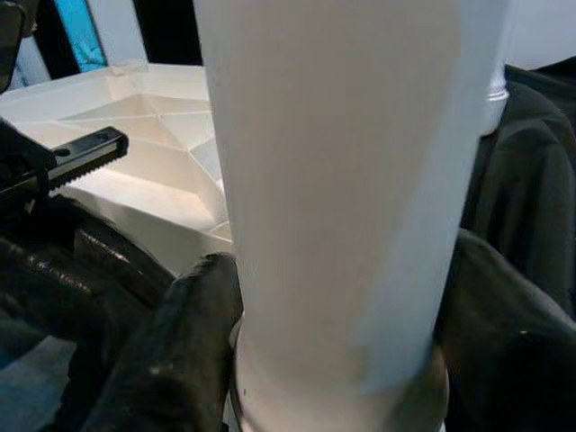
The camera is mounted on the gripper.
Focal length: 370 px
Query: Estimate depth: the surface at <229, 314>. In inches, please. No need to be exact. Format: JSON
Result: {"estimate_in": 3}
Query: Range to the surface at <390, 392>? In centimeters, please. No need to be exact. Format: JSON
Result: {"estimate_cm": 6}
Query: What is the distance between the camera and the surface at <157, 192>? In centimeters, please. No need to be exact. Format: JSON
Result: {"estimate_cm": 33}
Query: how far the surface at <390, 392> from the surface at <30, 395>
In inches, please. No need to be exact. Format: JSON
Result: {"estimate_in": 7}
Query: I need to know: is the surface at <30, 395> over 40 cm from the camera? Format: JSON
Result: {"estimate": false}
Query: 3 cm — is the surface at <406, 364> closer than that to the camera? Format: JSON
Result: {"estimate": false}
